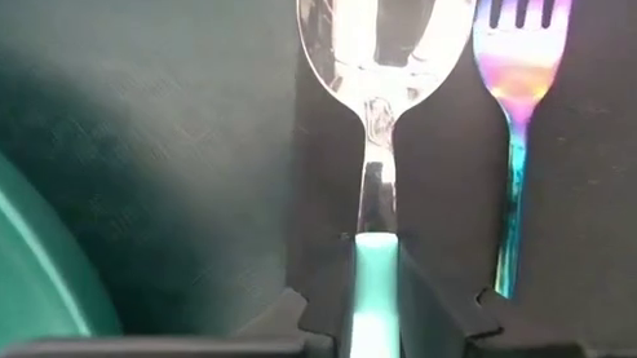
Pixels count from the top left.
the spot at pixel (447, 235) depth: 4.3 in
the fork at (521, 84) depth from viewpoint: 4.0 in
depth to the teal-handled spoon at (385, 32): 4.1 in
depth separation the spot at pixel (458, 309) to the spot at pixel (172, 116): 2.4 in
measured depth of the spot at pixel (324, 80): 4.4 in
range to the spot at pixel (38, 195): 4.3 in
distance camera to the spot at pixel (328, 176): 4.6 in
the spot at pixel (554, 281) depth: 4.1 in
